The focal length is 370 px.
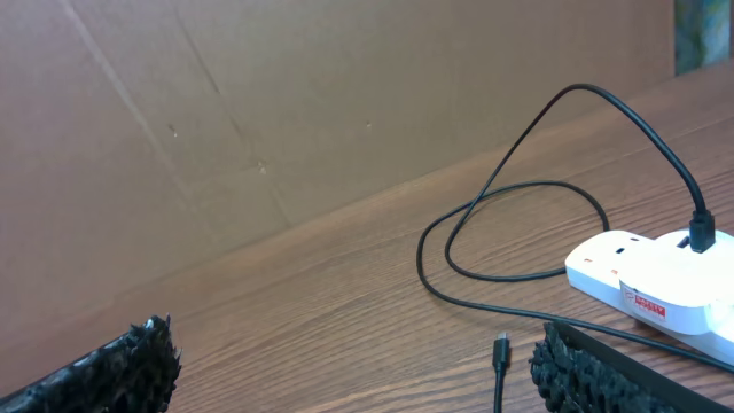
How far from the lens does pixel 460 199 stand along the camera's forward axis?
0.517 metres

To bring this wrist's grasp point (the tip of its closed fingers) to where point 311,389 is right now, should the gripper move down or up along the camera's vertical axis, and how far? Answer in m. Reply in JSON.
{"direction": "down", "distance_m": 0.130}

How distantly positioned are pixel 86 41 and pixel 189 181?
0.811 feet

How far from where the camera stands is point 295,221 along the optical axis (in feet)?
2.179

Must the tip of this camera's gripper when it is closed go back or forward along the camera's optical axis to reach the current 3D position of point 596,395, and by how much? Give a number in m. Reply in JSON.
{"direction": "back", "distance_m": 0.019}

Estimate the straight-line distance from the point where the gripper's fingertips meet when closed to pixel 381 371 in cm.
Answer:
24.7

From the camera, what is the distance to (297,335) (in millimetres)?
401

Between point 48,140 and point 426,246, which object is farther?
point 48,140

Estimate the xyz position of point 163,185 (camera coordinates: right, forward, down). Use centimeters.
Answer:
(-34.2, 63.3, -3.3)

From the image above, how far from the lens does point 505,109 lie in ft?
1.953

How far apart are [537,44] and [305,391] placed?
1.845 feet

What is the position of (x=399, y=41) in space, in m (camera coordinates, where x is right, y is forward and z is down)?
(0.054, 0.552, -0.242)

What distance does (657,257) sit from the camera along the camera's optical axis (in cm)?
23.6

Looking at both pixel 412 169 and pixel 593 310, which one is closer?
pixel 593 310

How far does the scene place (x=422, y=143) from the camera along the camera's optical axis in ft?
2.015

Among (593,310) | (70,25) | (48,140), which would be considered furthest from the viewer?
(48,140)

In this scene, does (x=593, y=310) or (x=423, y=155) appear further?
(x=423, y=155)

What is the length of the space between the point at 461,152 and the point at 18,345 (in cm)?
89.6

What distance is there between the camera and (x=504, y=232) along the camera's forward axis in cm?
41.6

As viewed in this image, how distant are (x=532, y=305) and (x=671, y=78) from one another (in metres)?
0.517

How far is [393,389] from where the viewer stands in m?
0.297

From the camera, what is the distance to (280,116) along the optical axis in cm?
59.2

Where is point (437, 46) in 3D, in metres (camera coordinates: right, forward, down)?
(0.111, 0.555, -0.237)

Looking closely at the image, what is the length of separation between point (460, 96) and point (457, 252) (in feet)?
0.936

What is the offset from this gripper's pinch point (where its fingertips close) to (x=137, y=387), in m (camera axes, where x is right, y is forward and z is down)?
(-0.049, -0.015, 0.005)

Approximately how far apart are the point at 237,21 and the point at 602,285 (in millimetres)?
553

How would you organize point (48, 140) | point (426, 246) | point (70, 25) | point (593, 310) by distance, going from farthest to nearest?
1. point (48, 140)
2. point (70, 25)
3. point (426, 246)
4. point (593, 310)
